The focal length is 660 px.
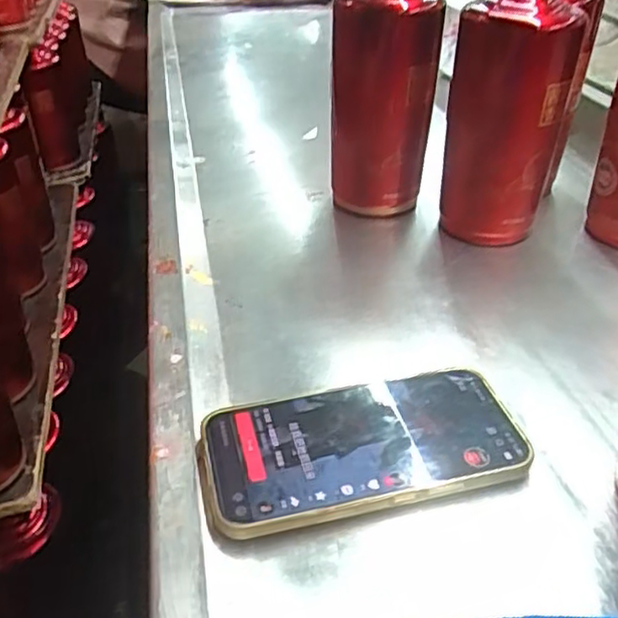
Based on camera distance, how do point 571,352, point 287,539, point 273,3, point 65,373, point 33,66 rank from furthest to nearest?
1. point 273,3
2. point 33,66
3. point 65,373
4. point 571,352
5. point 287,539

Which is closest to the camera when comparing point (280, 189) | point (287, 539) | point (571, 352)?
point (287, 539)

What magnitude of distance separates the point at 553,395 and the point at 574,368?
0.028 meters

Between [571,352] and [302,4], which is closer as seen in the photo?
[571,352]

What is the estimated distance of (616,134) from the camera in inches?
18.53

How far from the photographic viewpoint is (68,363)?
0.718m

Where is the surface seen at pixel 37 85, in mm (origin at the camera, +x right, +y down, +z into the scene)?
(-359, -296, 867)

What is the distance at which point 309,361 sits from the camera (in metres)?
0.402

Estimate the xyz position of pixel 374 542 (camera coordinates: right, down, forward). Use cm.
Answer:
(3.0, 10.7, 30.8)

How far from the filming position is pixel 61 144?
39.41 inches

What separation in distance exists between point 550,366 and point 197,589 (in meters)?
0.240

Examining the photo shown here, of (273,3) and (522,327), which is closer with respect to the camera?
(522,327)

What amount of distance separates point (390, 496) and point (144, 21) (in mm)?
1314

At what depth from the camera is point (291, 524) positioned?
301 mm

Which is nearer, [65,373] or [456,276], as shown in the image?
[456,276]

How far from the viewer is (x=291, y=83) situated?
1265mm

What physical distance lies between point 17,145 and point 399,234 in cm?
43.0

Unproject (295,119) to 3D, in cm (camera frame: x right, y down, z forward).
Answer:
(-2.8, -39.1, 136.0)

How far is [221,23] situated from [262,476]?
980 mm

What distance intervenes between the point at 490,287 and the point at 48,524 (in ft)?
1.347

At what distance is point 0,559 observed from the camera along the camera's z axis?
53.6cm

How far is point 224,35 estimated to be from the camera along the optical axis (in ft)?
3.749

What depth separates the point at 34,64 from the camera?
0.858 m
